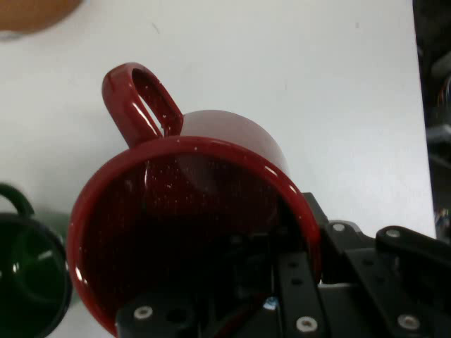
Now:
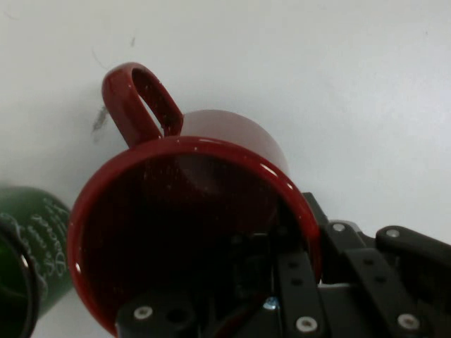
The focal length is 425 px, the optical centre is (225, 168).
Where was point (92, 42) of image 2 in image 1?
hidden
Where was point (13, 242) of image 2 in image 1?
[62, 254]
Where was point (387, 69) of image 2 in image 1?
[350, 159]
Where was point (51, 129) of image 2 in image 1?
[91, 173]
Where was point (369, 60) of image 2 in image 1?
[337, 151]
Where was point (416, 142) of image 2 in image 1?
[367, 216]
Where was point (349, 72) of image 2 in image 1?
[322, 158]
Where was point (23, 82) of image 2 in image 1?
[76, 136]
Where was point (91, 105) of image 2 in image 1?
hidden
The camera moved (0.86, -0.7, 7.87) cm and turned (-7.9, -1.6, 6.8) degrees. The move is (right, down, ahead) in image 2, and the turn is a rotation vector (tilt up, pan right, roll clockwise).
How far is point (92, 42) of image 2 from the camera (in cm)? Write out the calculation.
Same point in image 1: hidden, so can't triangulate
Depth ≈ 26.2 cm
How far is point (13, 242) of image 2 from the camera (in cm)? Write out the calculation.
Same point in image 1: (62, 254)
Lens distortion: small
Without the rotation = (62, 254) rotated by (7.9, 1.6, -6.8) degrees = (86, 211)
Shift in x = 86 - 13 = 73 px
Pixels from centre = 86 - 225 = -139 px
Depth = (focal length · move right - pixels from centre · move ahead) / shift = (425 · 0.86 - (-139) · 7.87) / 73 = (365.5 - (-1093.93)) / 73 = 1459.43 / 73 = 20.0 cm
